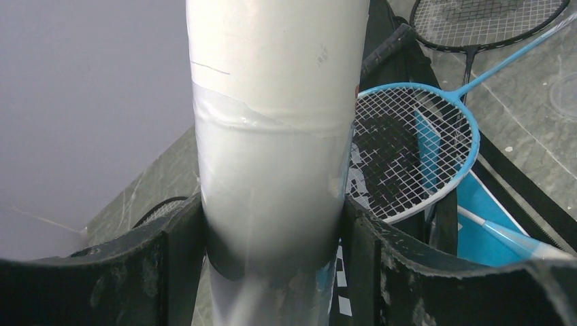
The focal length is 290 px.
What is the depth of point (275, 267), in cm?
11.4
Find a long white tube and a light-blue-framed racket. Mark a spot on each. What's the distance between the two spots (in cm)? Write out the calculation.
Long white tube: at (277, 49), depth ≈ 8.5 cm
Light-blue-framed racket: at (427, 159), depth ≈ 33.1 cm
Gap in the image plane ≈ 16.4 cm
Depth gap = 33.1 - 8.5 = 24.6 cm
Distance = √(gap in the image plane² + depth gap²) = √(16.4² + 24.6²) = 29.6 cm
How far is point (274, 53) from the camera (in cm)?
8.5
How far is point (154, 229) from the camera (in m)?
0.094
